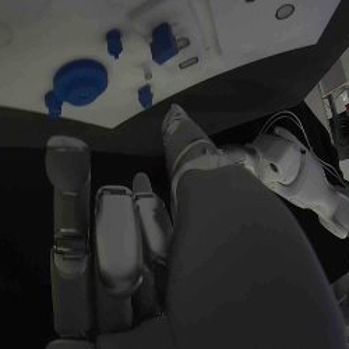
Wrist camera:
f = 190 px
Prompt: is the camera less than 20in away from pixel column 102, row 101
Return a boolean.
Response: true

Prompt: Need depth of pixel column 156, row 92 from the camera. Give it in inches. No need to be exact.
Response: ~11in

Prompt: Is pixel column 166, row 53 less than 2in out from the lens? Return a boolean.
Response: false

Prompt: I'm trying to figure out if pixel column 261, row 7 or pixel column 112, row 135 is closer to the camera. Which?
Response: pixel column 261, row 7

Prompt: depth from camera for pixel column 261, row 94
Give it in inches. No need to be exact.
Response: ~16in

